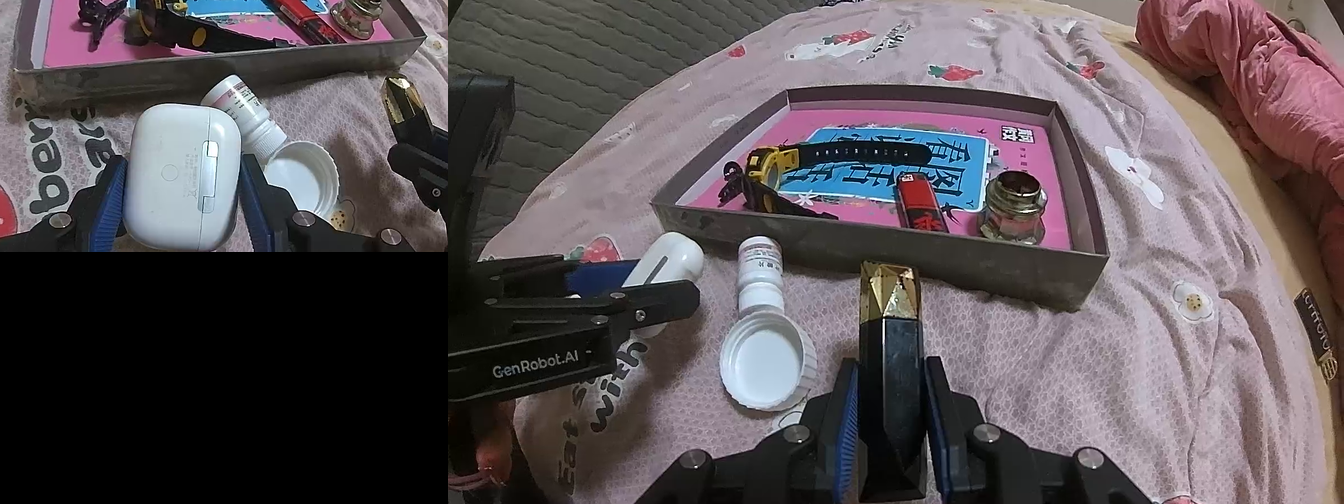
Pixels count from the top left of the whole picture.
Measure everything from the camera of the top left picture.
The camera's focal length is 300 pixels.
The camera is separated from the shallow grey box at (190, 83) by 17 centimeters.
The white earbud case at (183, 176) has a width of 4 centimeters.
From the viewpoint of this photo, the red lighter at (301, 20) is 21 centimeters away.
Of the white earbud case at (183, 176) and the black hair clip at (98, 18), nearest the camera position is the white earbud case.
